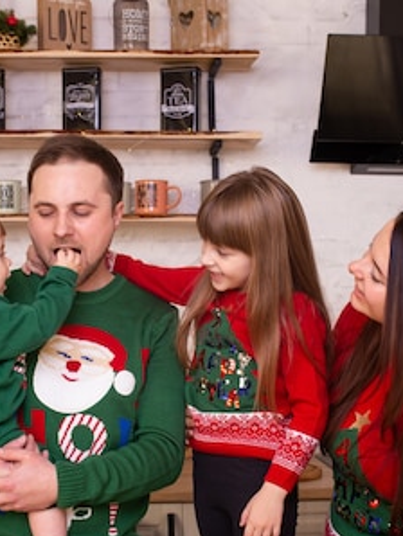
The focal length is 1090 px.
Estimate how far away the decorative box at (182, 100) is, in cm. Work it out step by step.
Opposite edges: (179, 66), (179, 132)
Physical size ≈ 20.0 cm
Size in pixels = 132 − 66 = 66 px
Distance from the camera = focal length × physical size ÷ size in pixels = 1090 × 20.0 ÷ 66 = 330.3 cm
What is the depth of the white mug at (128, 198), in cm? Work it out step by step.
Opposite edges: (128, 181), (128, 215)
Physical size ≈ 10.5 cm
Size in pixels = 215 − 181 = 34 px
Distance from the camera = focal length × physical size ÷ size in pixels = 1090 × 10.5 ÷ 34 = 336.6 cm
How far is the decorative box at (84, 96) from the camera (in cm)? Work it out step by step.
Opposite edges: (81, 67), (82, 131)
Physical size ≈ 19.5 cm
Size in pixels = √((82 − 81)² + (131 − 67)²) = 64 px
Distance from the camera = focal length × physical size ÷ size in pixels = 1090 × 19.5 ÷ 64 = 332.1 cm
